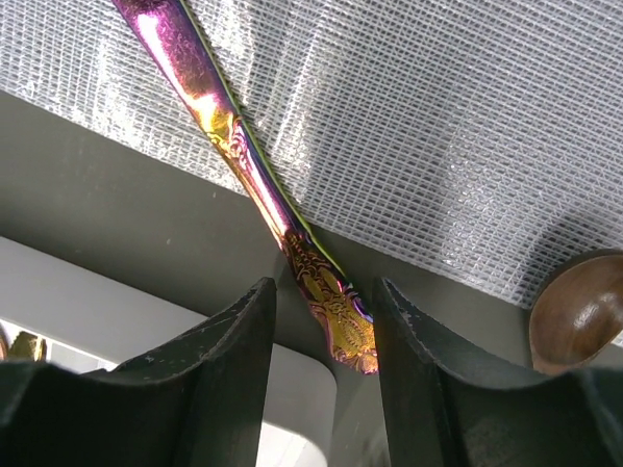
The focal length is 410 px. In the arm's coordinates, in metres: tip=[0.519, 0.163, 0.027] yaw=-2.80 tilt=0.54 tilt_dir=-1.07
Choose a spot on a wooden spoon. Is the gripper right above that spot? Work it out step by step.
Wooden spoon: at (594, 294)
Where the gripper would land: (323, 285)
Gap right in the image ≈ 0.087 m
Gap up in the image ≈ 0.008 m (measured in the arm's xy plane; from this camera angle, the point appears below the landing spot)
Image right, in the arm's axes = (cos(yaw), sin(yaw)) = (cos(-2.80), sin(-2.80)) = (-0.942, -0.335)
Image up, in the arm's axes = (-sin(yaw), cos(yaw)) = (0.335, -0.942)
Move = gap right × image right + gap up × image up = 0.087 × (-0.942, -0.335) + 0.008 × (0.335, -0.942) = (-0.079, -0.037) m
Goal = tip + move = (0.519, 0.163) + (-0.079, -0.037) = (0.440, 0.126) m
Length of the move = √((-0.079)² + (-0.037)²) = 0.087 m
Lined up (within 0.02 m)? 0.087 ≥ 0.02, so no
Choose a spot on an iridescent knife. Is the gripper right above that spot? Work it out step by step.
Iridescent knife: at (149, 2)
Where the gripper would land: (323, 285)
Gap right in the image ≈ -0.051 m
Gap up in the image ≈ 0.092 m
Image right, in the arm's axes = (cos(yaw), sin(yaw)) = (cos(-2.80), sin(-2.80)) = (-0.942, -0.335)
Image up, in the arm's axes = (-sin(yaw), cos(yaw)) = (0.335, -0.942)
Move = gap right × image right + gap up × image up = -0.051 × (-0.942, -0.335) + 0.092 × (0.335, -0.942) = (0.079, -0.070) m
Goal = tip + move = (0.519, 0.163) + (0.079, -0.070) = (0.598, 0.093) m
Length of the move = √(0.079² + (-0.070)²) = 0.106 m
Lined up (within 0.02 m)? 0.106 ≥ 0.02, so no
